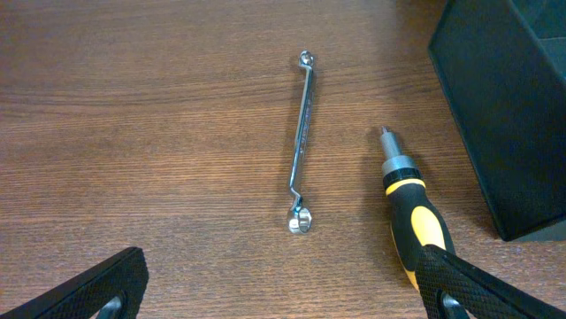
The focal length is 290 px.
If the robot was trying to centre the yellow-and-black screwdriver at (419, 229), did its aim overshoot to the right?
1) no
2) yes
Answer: 1)
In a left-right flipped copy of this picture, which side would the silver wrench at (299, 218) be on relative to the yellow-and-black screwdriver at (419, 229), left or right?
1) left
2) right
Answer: 2)
